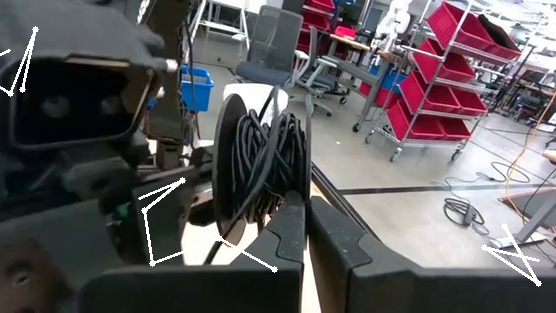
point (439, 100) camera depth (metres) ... 2.97
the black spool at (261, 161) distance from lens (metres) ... 0.12
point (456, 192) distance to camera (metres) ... 2.79
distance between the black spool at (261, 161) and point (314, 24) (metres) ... 4.76
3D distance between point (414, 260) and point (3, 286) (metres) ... 2.04
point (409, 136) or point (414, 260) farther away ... point (409, 136)
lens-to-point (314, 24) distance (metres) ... 4.36
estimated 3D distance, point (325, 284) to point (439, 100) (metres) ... 3.41
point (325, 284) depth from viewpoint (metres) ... 0.08
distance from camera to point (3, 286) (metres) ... 0.07
